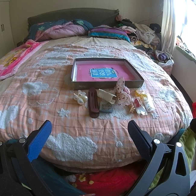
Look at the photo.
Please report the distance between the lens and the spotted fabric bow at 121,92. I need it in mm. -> 285
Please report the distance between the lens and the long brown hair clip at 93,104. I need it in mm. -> 300
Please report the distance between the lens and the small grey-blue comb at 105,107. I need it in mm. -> 293
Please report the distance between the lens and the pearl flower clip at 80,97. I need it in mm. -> 298
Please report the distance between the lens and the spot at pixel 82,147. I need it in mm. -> 225
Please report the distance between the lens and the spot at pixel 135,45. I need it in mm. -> 1456
